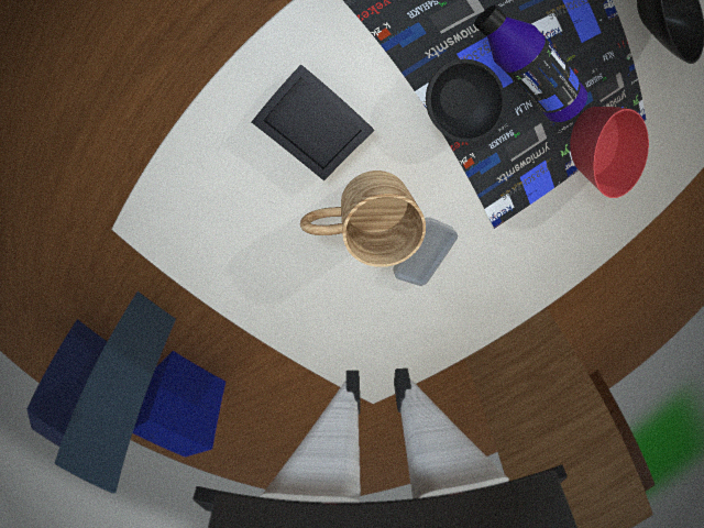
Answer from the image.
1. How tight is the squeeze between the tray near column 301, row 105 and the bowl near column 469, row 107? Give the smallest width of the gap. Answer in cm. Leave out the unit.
5
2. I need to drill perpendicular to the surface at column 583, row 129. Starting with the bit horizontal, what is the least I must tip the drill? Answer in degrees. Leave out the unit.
11
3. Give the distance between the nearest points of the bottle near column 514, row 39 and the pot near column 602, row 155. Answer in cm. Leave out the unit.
4
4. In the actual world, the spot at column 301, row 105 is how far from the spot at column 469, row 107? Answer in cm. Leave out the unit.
17
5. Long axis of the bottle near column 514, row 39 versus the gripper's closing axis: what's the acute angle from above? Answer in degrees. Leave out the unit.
33
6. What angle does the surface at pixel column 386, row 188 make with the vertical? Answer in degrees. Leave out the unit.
1
